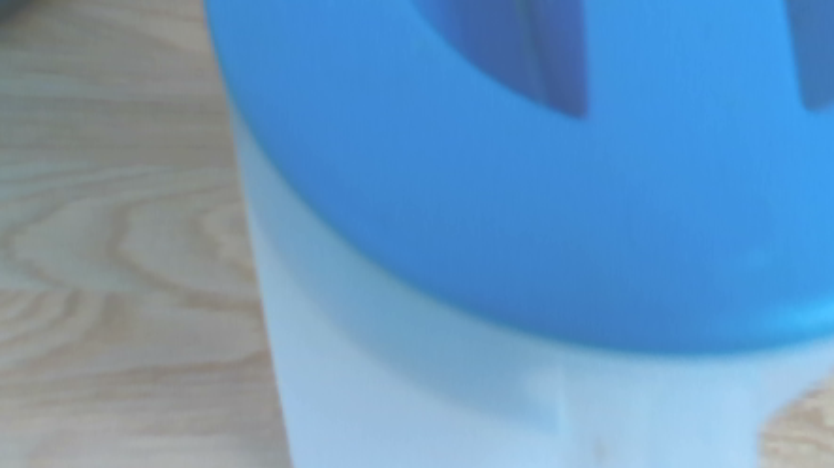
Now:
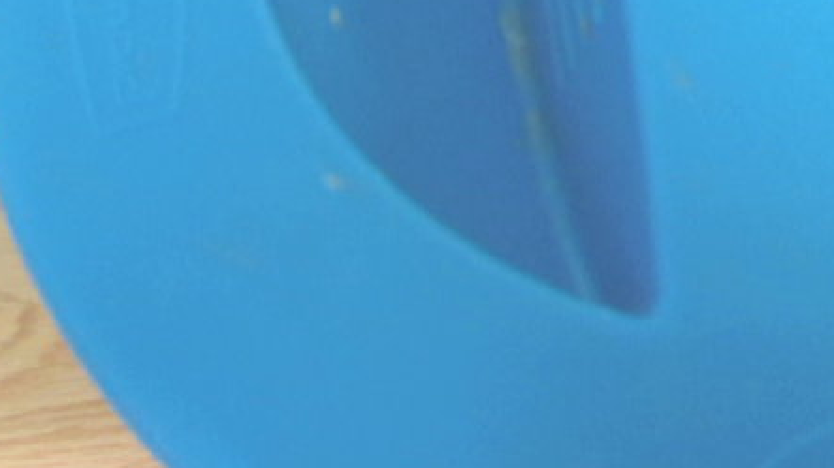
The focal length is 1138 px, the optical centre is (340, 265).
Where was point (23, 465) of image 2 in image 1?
[62, 422]
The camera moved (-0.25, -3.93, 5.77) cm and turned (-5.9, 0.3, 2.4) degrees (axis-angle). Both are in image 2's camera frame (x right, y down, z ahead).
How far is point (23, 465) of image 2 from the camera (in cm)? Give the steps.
Same point in image 1: (62, 422)
Lens distortion: small
Without the rotation = (62, 422) rotated by (5.9, -0.3, -2.4) degrees = (63, 315)
Parallax in y = 315 - 465 = -150 px
Pixels from centre = 315 - 265 = 50 px
Depth = (focal length * move down - pixels from centre * move ahead) / parallax = (1138 * (-3.93) - 50 * 5.77) / (-150) = (-4472.34 - 288.5) / (-150) = -4760.84 / (-150) = 31.7 cm
